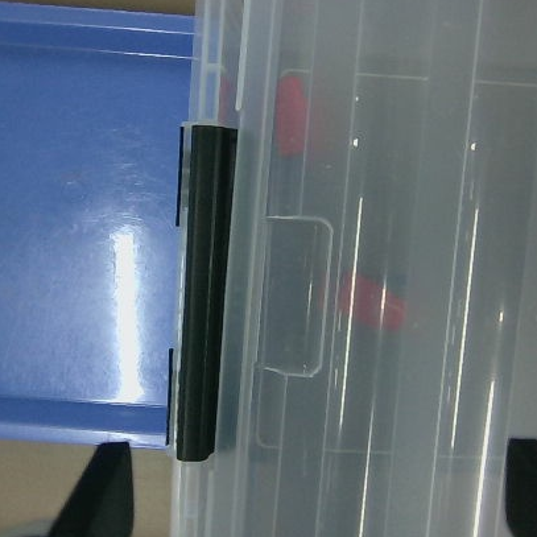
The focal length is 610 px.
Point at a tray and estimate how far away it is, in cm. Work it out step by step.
Pixel: (48, 238)
Opposite edges: (19, 439), (44, 5)
Apparent span = √((44 - 19)² + (439 - 5)²) = 435 px
True span ≈ 33.4 cm
Depth = focal length · true span / apparent span = 610 · 33.4 / 435 = 46.8 cm
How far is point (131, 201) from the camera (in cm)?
49.0
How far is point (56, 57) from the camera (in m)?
0.48
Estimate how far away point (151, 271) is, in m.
0.49
